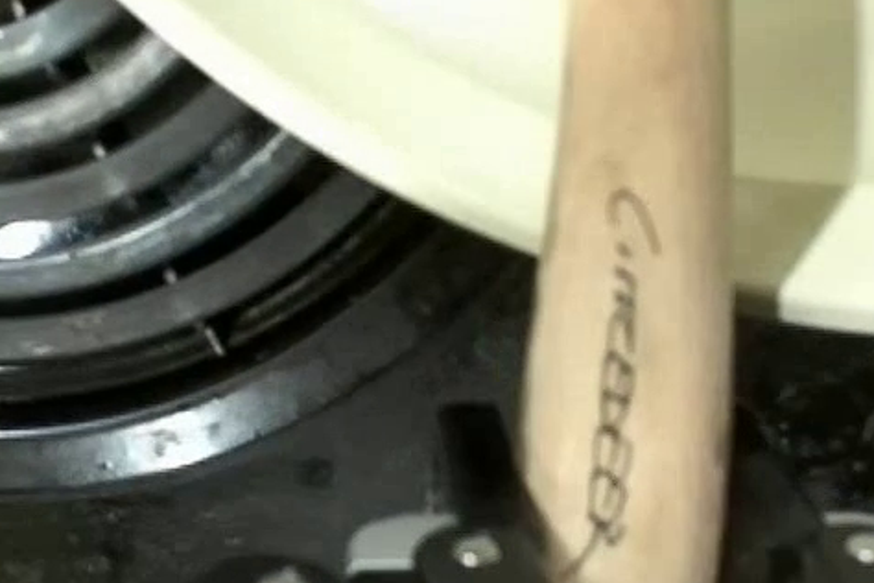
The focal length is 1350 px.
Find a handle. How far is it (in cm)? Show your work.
Location: (625, 355)
Edges: (550, 211), (727, 216)
Size in pixels = sqrt((727 - 550)**2 + (216 - 211)**2) = 177 px
True size ~ 1.8 cm
Depth = focal length * true size / size in pixels = 1350 * 1.8 / 177 = 13.7 cm
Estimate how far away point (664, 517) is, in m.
0.141
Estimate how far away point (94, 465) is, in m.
0.243
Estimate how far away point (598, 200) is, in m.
0.142
